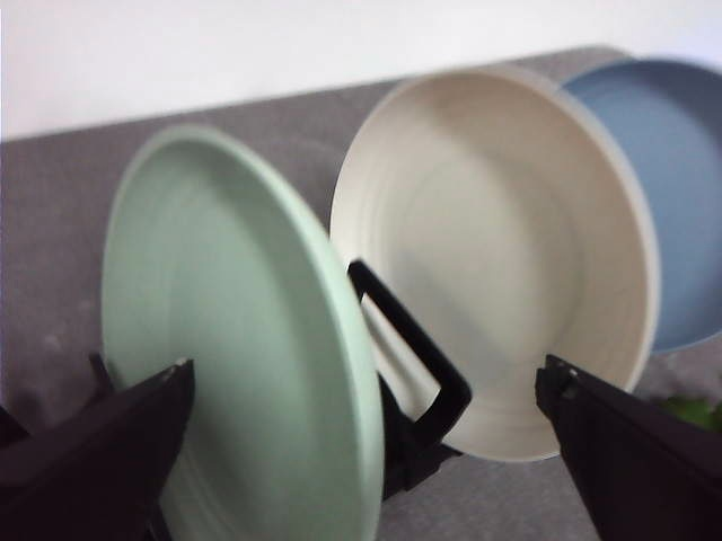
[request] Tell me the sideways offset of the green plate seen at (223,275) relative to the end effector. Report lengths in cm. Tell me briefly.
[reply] 6.5 centimetres to the left, approximately.
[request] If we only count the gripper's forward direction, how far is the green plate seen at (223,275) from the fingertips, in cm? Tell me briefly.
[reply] 9.8 centimetres or so.
